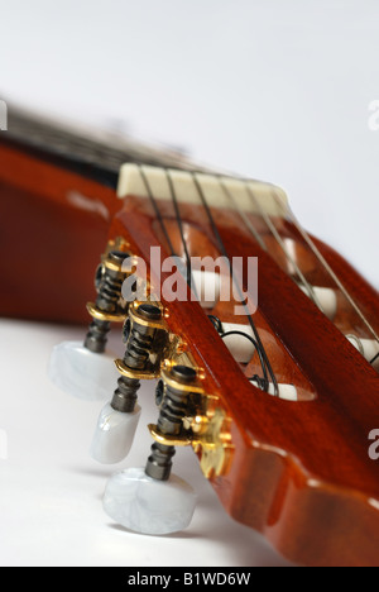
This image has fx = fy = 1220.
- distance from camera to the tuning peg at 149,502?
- It's roughly 11.7 inches from the lens.
